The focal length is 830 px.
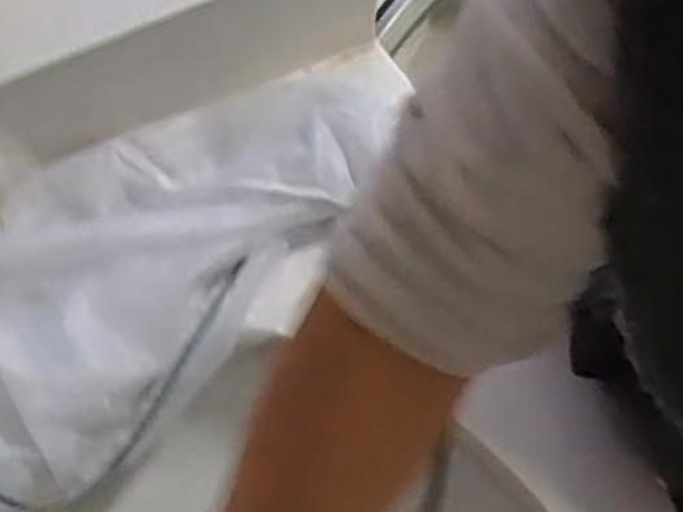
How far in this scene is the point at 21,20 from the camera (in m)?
0.492

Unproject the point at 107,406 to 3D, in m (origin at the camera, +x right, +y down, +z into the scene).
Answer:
(-0.136, 0.087, 0.470)

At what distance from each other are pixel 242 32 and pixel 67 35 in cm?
11.5

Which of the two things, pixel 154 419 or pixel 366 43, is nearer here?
pixel 154 419

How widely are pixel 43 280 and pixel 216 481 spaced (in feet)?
0.713

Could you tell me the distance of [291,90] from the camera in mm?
571

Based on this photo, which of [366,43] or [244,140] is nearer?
[244,140]

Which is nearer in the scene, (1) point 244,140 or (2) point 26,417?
(2) point 26,417

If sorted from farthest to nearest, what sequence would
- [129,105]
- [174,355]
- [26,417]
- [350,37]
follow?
[350,37]
[129,105]
[174,355]
[26,417]

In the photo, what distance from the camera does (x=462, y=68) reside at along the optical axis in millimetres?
276

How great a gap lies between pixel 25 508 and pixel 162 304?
13.8 cm

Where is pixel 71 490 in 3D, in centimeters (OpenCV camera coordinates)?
(-15.9, 13.7, 47.1)

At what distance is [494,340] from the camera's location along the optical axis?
0.989ft

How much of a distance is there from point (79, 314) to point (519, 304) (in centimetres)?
27.7

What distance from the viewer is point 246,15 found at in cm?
54.1

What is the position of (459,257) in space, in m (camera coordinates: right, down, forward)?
(0.039, 0.001, 0.282)

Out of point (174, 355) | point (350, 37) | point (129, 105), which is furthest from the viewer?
point (350, 37)

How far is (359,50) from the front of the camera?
2.035 feet

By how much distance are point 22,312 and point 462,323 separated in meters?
0.281

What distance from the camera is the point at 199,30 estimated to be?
529 millimetres

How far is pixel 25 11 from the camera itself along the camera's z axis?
493 mm

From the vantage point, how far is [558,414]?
0.471 m

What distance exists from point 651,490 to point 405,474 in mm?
202
